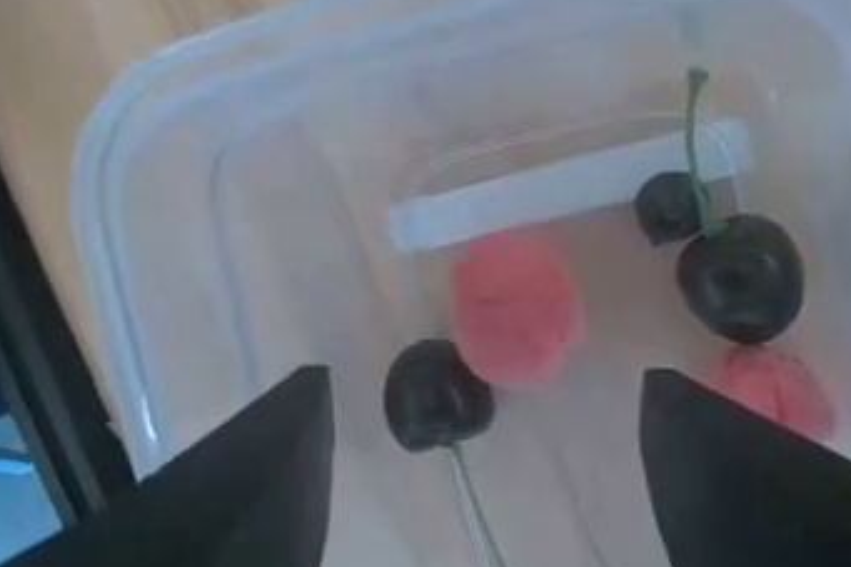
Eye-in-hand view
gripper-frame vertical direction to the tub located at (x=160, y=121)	up
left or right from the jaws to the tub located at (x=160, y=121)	left
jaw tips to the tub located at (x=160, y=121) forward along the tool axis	2.0 cm
